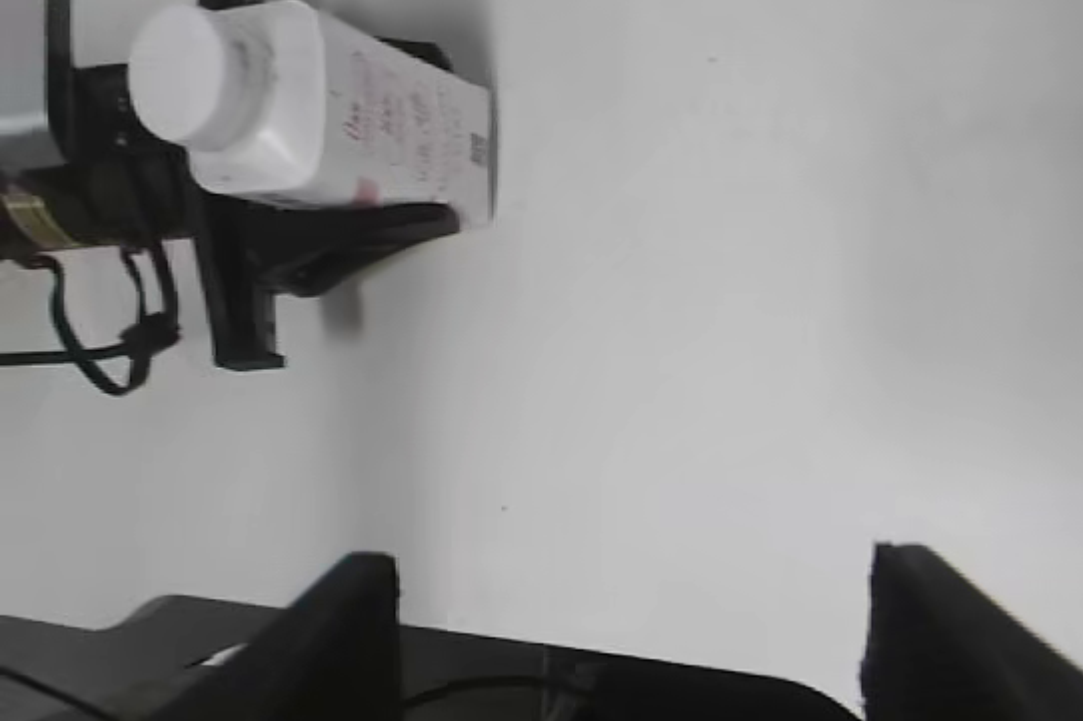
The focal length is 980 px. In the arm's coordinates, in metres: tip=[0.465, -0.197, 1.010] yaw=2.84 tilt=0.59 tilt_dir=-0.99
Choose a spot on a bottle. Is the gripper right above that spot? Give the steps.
Bottle: pixel (322, 114)
Where the gripper would land: (937, 447)
Gap right in the picture: about -0.170 m
Gap up in the picture: about 0.105 m
Picture right, in the arm's axes = (cos(yaw), sin(yaw)) = (cos(2.84), sin(2.84)) = (-0.955, 0.297)
Picture up, in the arm's axes = (-sin(yaw), cos(yaw)) = (-0.297, -0.955)
Move = gap right * picture right + gap up * picture up = -0.170 * (-0.955, 0.297) + 0.105 * (-0.297, -0.955) = (0.131, -0.151) m
Target = tip + move = (0.465, -0.197) + (0.131, -0.151) = (0.596, -0.348) m
Distance to move = sqrt(0.131^2 + (-0.151)^2) = 0.200 m
Lined up (within 0.02 m)? 0.200 >= 0.02, so no
